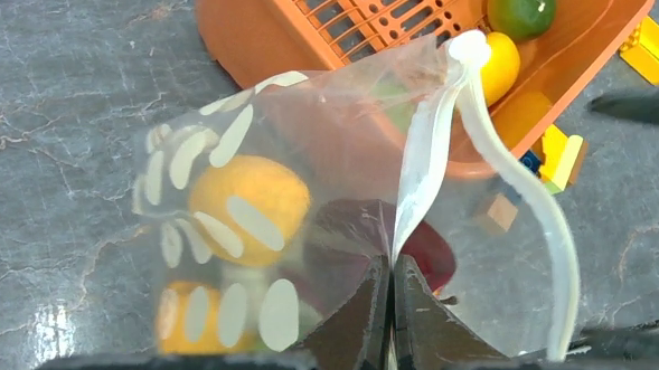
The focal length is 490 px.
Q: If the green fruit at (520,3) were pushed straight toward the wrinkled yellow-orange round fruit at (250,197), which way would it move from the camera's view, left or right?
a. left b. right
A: a.
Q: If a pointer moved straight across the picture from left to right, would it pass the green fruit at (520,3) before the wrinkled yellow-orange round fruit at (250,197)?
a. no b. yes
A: a.
